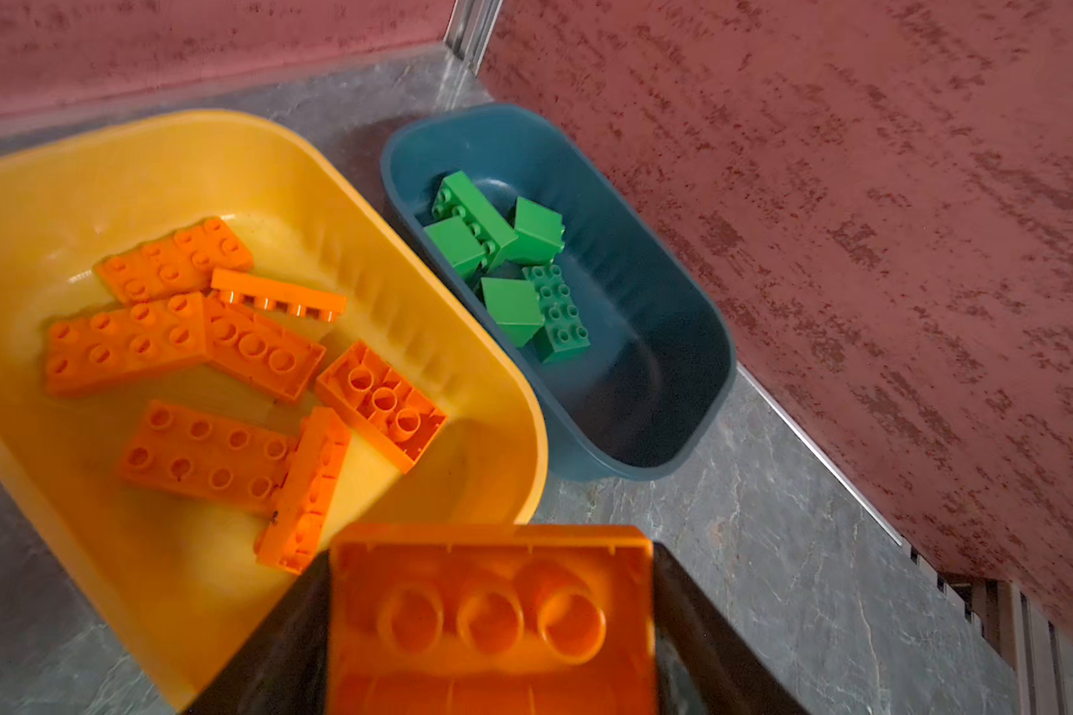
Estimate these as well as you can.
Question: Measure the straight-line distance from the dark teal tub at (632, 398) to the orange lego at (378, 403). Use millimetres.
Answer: approx 188 millimetres

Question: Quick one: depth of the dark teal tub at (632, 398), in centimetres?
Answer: Close to 32.2 centimetres.

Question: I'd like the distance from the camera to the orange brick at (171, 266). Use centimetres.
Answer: Estimated at 22.7 centimetres.

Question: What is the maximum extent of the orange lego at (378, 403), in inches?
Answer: 2.5 inches end to end.

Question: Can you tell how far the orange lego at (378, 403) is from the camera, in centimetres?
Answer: Estimated at 23.1 centimetres.

